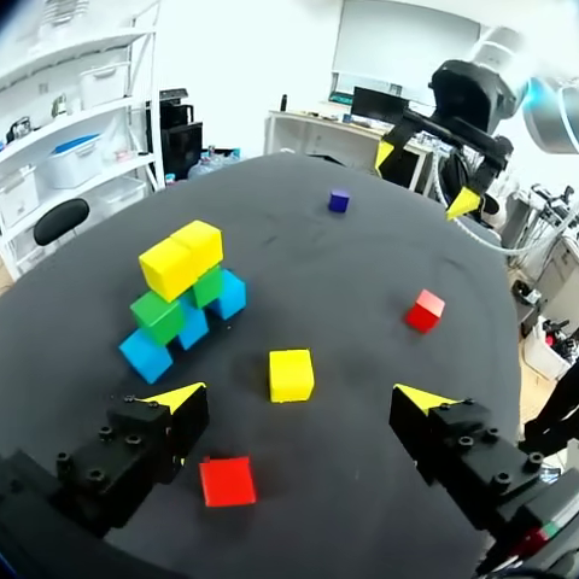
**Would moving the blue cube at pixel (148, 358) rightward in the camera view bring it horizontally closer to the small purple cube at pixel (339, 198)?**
yes

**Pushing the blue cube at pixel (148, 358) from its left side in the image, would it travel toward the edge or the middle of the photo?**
the middle

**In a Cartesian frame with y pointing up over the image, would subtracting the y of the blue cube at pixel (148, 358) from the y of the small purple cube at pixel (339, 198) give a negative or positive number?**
positive

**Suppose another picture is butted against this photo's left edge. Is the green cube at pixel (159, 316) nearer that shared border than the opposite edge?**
yes

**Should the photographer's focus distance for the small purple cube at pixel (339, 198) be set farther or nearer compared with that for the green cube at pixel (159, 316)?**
farther

